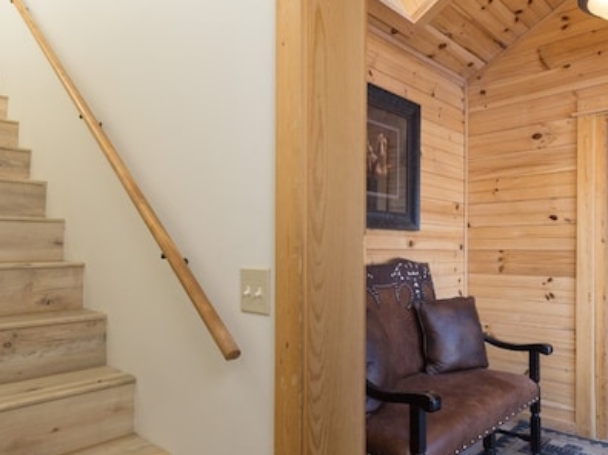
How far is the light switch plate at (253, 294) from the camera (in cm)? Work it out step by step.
Edges: (255, 268), (255, 314)
Real span: about 12.3 cm
Span in pixels = 314 - 268 = 46 px
Focal length: about 460 px
Depth = focal length * real span / span in pixels = 460 * 12.3 / 46 = 123.0 cm
